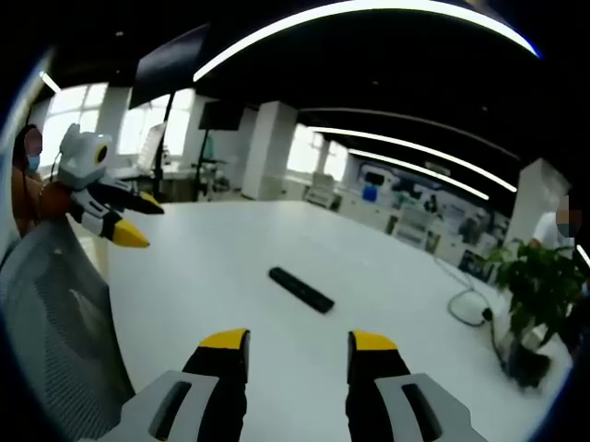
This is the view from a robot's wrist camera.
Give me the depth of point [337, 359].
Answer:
~23.4 cm
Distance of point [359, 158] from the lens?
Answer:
~521.4 cm
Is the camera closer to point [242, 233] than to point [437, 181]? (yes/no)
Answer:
yes
